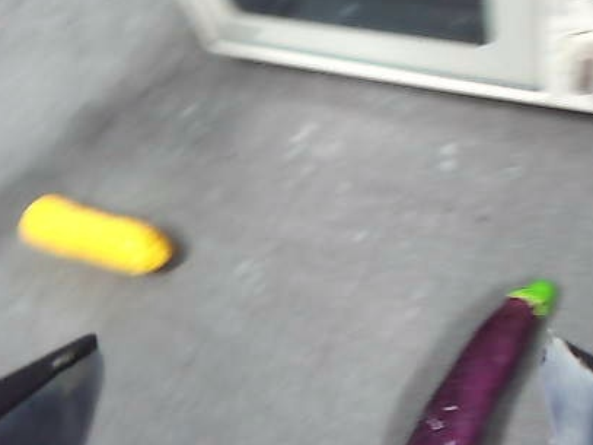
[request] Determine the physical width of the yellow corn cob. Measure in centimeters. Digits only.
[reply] 4.0
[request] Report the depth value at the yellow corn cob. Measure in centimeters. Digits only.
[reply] 50.7
